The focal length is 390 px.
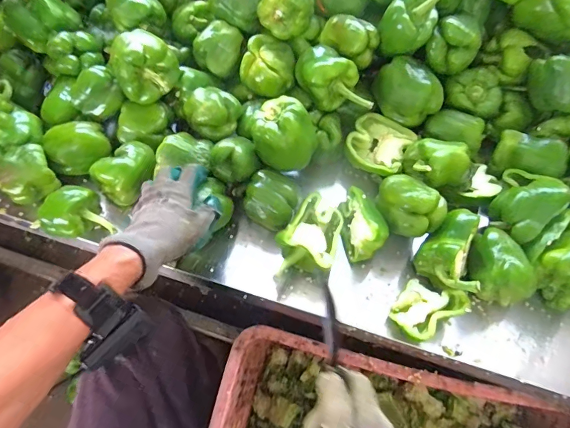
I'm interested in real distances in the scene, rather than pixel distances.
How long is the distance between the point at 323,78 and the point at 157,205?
281 millimetres

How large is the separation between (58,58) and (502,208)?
0.669m

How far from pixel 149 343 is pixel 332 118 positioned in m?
0.388

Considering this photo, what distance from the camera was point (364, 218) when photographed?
1.645 feet

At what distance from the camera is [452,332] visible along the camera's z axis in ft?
1.635

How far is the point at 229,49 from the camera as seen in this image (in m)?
0.592

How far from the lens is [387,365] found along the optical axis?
1.711 feet

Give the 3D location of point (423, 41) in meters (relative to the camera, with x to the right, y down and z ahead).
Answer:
(0.186, -0.232, 0.527)

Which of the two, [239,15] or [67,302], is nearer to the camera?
[67,302]

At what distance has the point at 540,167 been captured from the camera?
1.780 ft

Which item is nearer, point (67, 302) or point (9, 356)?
point (9, 356)

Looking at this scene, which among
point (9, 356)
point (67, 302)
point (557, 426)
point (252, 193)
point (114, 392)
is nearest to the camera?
point (9, 356)

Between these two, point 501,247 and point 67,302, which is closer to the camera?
point 67,302

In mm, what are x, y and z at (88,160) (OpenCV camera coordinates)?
(-283, -77, 566)

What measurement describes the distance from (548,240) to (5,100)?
2.548ft

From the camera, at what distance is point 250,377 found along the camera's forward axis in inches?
24.34

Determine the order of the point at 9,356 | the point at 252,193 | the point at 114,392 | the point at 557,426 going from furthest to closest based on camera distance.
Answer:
the point at 557,426 > the point at 252,193 > the point at 114,392 > the point at 9,356

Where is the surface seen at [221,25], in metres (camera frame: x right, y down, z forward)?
(-0.097, -0.284, 0.592)

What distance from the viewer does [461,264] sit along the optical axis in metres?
0.494

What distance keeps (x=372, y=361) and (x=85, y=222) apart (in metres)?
0.426

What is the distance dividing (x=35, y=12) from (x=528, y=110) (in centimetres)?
74.5

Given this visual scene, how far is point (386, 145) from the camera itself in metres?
0.578

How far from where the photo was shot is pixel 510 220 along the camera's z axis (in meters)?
0.500
